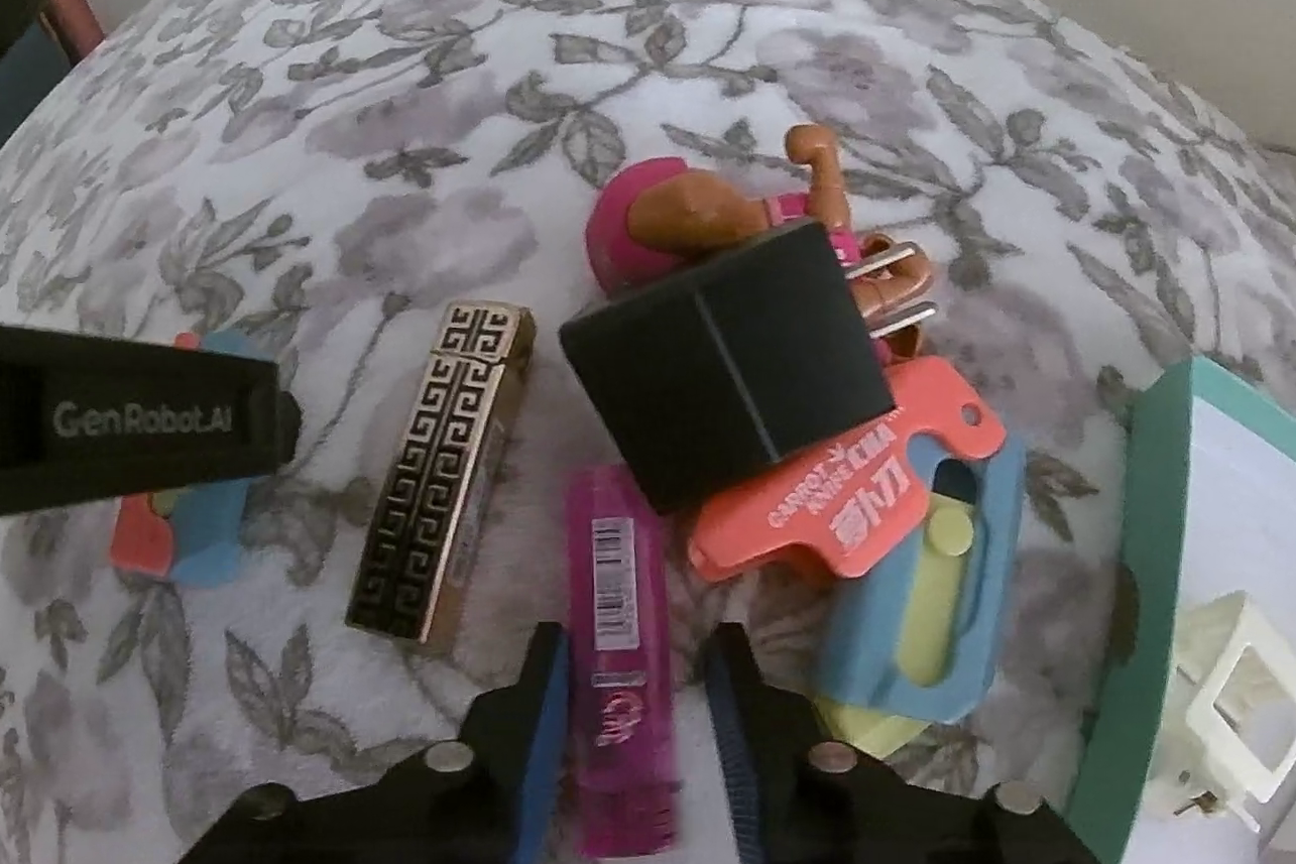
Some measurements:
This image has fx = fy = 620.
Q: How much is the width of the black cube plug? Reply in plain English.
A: My estimate is 4.8 centimeters.
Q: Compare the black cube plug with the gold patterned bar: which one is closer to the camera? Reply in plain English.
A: The black cube plug is nearer the lens.
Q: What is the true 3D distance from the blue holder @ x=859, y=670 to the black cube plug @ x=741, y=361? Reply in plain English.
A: About 6.0 centimeters apart.
